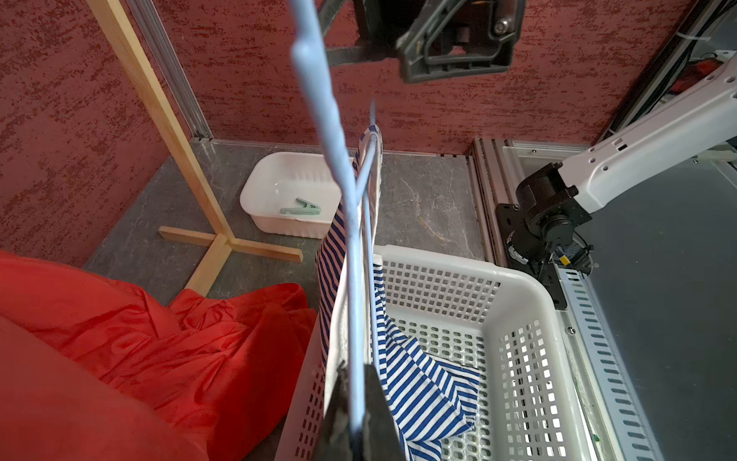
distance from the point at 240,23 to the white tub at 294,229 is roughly 42.8 cm
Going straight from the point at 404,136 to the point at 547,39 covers 32.8 cm.
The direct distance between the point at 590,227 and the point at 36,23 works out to 96.4 cm.
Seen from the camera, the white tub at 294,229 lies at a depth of 49.3 cm.
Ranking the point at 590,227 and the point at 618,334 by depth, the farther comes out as the point at 590,227.
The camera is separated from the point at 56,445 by 14.0 cm.
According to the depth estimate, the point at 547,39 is 53.9 cm from the camera.
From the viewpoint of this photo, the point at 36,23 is 38.2 cm away.
